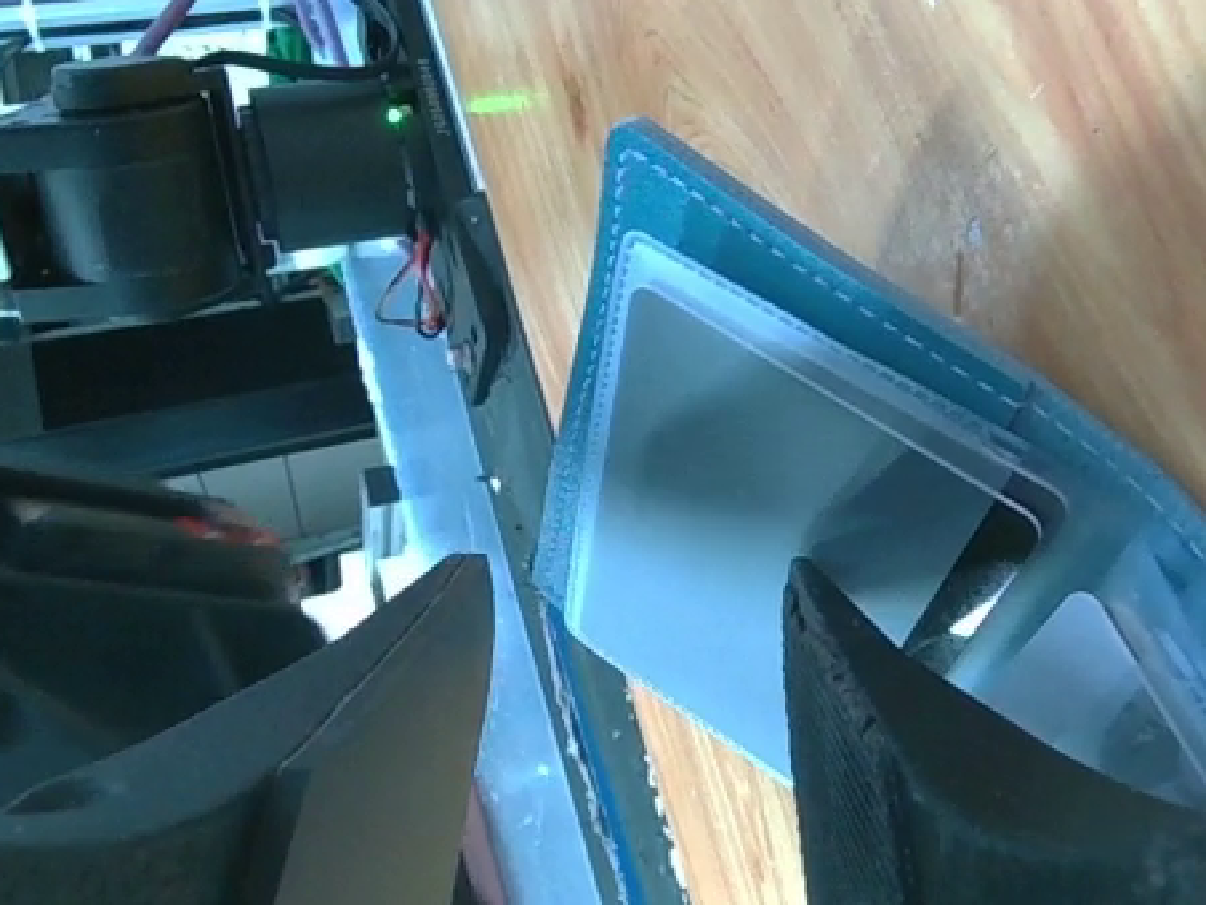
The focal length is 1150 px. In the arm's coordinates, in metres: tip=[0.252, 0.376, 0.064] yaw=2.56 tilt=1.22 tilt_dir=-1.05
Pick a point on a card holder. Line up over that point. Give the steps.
Card holder: pixel (797, 419)
Going straight down, the gripper lands at: (711, 557)
Gap right in the picture ≈ 0.014 m
Gap up in the picture ≈ 0.026 m
Picture right, in the arm's axes = (cos(yaw), sin(yaw)) = (cos(2.56), sin(2.56)) = (-0.836, 0.549)
Picture up, in the arm's axes = (-sin(yaw), cos(yaw)) = (-0.549, -0.836)
Move = gap right × picture right + gap up × picture up = 0.014 × (-0.836, 0.549) + 0.026 × (-0.549, -0.836) = (-0.026, -0.014) m
Target = tip + move = (0.252, 0.376) + (-0.026, -0.014) = (0.226, 0.362) m
Length of the move = √((-0.026)² + (-0.014)²) = 0.030 m
Already lined up (within 0.02 m)? 0.030 ≥ 0.02, so no
